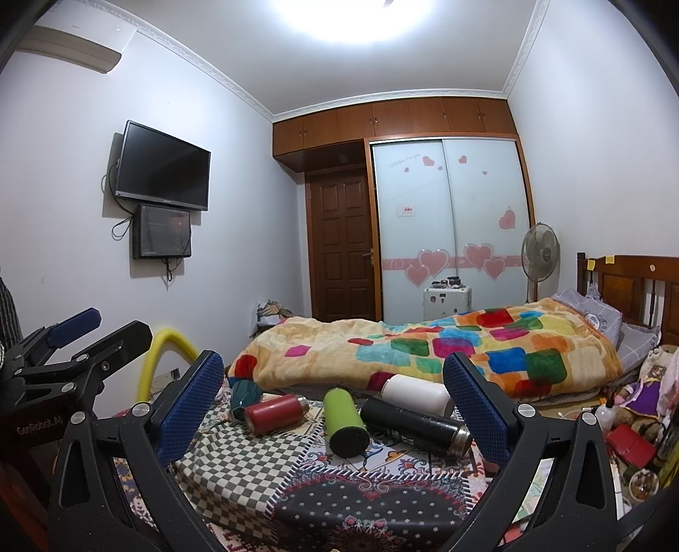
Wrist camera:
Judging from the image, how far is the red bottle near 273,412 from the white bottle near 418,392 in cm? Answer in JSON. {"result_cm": 27.6}
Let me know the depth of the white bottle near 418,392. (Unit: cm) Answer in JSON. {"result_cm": 43.6}
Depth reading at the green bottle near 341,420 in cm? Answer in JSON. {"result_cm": 38.8}
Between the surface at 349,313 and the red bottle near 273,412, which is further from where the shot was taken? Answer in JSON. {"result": "surface at 349,313"}
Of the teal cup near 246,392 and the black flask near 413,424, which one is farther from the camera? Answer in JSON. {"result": "teal cup"}
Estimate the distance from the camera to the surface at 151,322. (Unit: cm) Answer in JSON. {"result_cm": 120.9}
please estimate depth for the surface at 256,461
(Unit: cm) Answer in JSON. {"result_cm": 34.7}
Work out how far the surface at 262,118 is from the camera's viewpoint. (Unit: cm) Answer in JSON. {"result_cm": 234.3}
